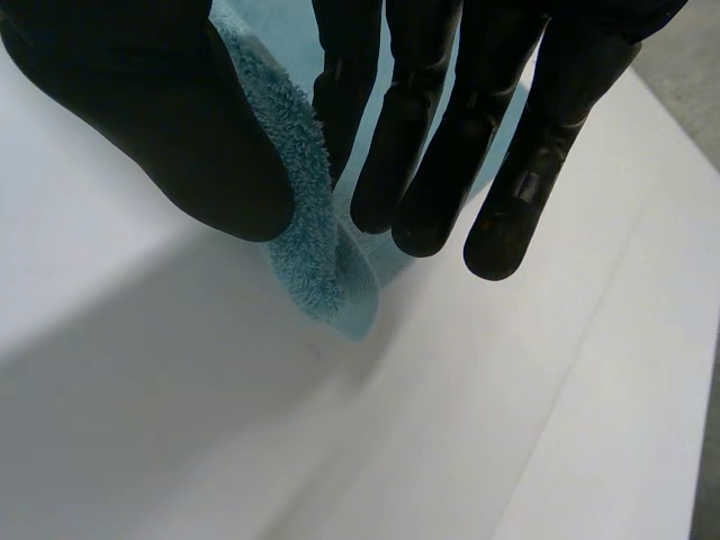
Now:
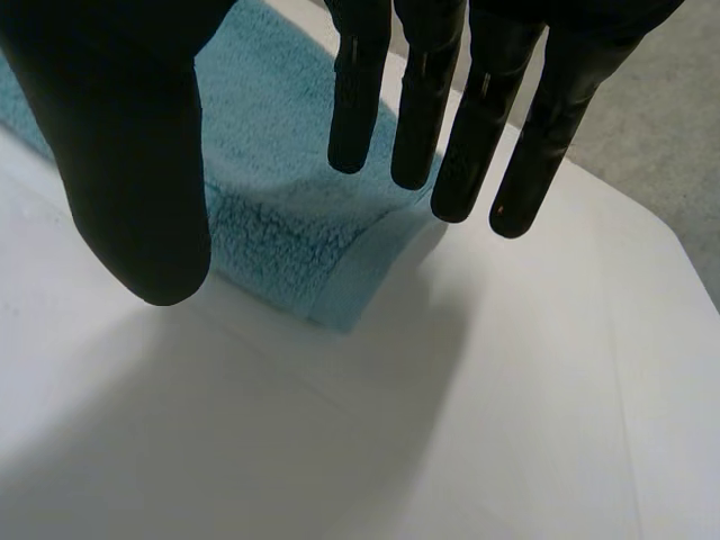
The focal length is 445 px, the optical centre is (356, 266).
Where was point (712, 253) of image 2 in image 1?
out of view
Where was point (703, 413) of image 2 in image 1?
[654, 332]
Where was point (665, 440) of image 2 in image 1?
[616, 335]
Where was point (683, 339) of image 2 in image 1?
[673, 288]
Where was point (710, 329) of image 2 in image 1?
[704, 289]
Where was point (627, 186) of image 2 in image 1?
[710, 154]
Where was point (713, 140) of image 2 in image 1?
out of view
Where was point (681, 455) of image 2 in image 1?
[621, 345]
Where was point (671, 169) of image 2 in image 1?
out of view
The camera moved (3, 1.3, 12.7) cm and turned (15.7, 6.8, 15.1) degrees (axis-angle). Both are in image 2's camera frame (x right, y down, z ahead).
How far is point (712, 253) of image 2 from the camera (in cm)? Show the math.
Match in image 1: out of view, so can't triangulate
Estimated depth ≈ 55.8 cm
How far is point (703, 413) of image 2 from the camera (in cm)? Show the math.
Match in image 1: (654, 332)
Lens distortion: small
With the camera's turn undone = (654, 332) rotated by (-15.7, -6.8, -15.1) degrees = (619, 379)
Disparity in x = 619 - 703 = -84 px
Pixels from centre = 619 - 356 = 263 px
Depth = (focal length * move right - pixels from centre * move ahead) / disparity = (445 * 3 - 263 * 12.7) / (-84) = (1335 - 3340.1) / (-84) = -2005.1 / (-84) = 23.9 cm
